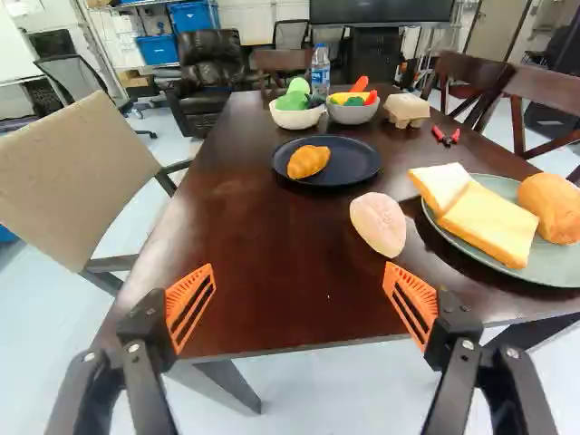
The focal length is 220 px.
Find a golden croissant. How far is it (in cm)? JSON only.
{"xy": [309, 159], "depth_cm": 43.9}
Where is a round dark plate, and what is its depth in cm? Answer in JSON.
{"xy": [355, 160], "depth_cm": 51.5}
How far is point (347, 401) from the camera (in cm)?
73.4
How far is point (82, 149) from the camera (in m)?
0.51
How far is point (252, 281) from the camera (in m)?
0.29
